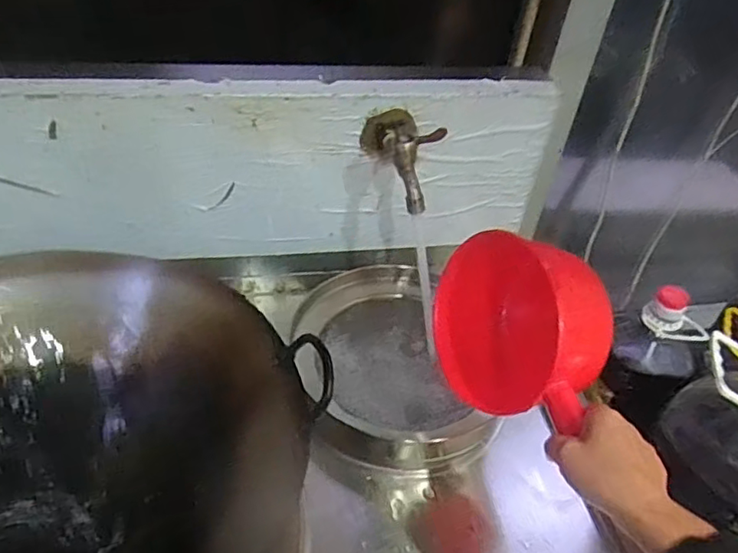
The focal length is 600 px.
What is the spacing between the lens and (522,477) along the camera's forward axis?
0.739 m

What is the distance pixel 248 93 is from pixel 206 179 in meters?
0.139

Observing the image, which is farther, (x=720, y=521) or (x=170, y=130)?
(x=170, y=130)

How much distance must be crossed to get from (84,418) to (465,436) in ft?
1.514

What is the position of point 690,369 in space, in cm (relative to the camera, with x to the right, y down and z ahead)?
(40.5, 11.7, 75.1)

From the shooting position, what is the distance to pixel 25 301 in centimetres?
66.7

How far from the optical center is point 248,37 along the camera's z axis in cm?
128.7

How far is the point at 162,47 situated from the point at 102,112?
0.589m

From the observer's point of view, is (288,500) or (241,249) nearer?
(288,500)

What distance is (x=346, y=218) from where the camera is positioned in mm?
885

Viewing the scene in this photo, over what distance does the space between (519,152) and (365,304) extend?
311 millimetres

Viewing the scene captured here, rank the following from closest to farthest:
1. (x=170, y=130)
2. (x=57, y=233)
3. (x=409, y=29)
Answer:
(x=170, y=130)
(x=57, y=233)
(x=409, y=29)

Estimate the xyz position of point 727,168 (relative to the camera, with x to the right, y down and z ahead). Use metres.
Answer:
(1.161, -0.351, 1.926)

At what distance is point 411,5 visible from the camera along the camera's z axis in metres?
1.279

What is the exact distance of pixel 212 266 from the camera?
930 mm

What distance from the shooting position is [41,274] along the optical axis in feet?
2.190

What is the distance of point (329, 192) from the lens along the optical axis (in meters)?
0.849

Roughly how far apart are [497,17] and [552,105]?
0.491 m

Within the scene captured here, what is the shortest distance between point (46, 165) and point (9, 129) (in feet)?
0.192

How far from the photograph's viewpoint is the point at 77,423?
0.666 meters

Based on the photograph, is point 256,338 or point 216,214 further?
point 216,214

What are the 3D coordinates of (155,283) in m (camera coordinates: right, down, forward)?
(-0.239, 0.007, 0.669)

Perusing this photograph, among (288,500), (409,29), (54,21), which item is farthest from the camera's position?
(409,29)
